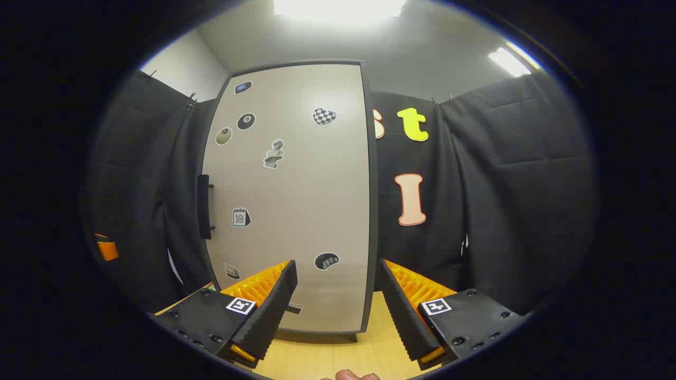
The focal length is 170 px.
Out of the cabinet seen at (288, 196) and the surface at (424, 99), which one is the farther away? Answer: The surface at (424, 99).
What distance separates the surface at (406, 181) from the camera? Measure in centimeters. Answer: Approximately 100.2 centimeters.
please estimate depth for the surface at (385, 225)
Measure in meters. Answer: Approximately 1.089 meters.
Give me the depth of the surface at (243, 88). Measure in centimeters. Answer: Approximately 28.2 centimeters.
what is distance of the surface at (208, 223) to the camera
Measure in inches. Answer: Approximately 10.0 inches.
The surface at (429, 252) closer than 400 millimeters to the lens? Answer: No.
